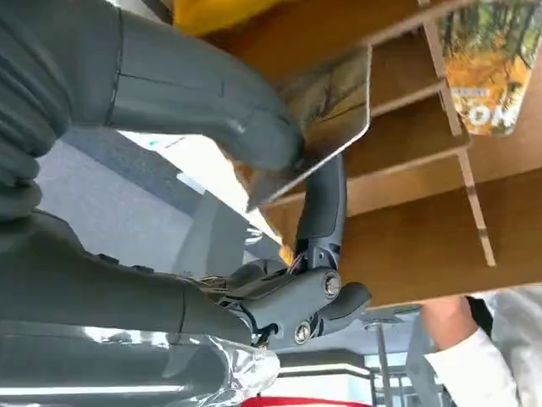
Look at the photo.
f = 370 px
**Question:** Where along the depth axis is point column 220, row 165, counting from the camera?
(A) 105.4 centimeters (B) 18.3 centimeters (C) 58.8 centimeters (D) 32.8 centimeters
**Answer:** (D) 32.8 centimeters

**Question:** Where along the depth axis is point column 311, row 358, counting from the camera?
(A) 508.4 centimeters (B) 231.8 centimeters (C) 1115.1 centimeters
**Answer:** (A) 508.4 centimeters

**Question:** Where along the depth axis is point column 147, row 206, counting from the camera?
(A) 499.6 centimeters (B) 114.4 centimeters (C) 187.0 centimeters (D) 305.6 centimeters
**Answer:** (C) 187.0 centimeters

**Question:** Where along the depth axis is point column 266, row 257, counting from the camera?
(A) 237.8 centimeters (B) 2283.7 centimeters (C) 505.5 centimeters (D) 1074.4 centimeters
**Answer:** (A) 237.8 centimeters

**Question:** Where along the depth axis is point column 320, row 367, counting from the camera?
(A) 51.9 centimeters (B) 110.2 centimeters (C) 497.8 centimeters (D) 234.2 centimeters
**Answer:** (C) 497.8 centimeters

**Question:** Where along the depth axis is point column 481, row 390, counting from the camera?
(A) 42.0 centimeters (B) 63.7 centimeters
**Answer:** (B) 63.7 centimeters

